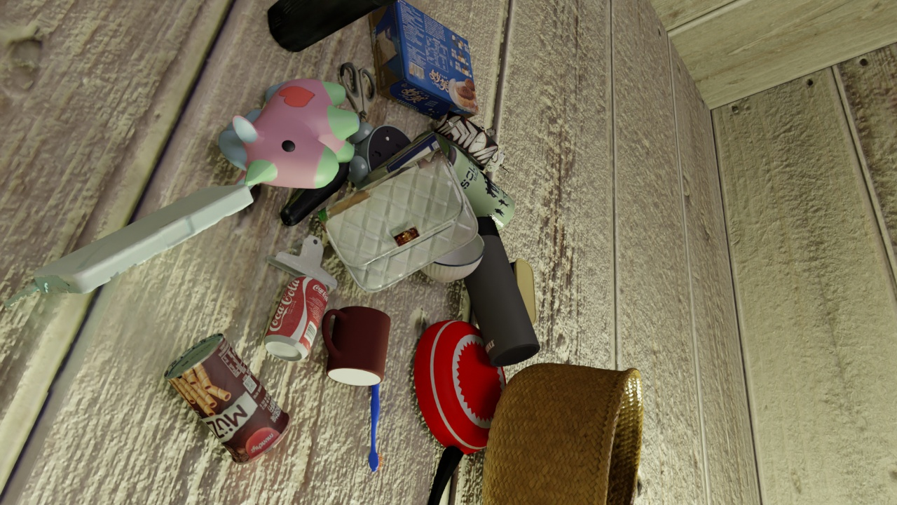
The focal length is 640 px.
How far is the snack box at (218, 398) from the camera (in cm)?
66.5
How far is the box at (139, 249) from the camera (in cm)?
59.1
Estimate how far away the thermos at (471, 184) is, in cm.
112.9
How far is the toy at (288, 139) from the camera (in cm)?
80.6
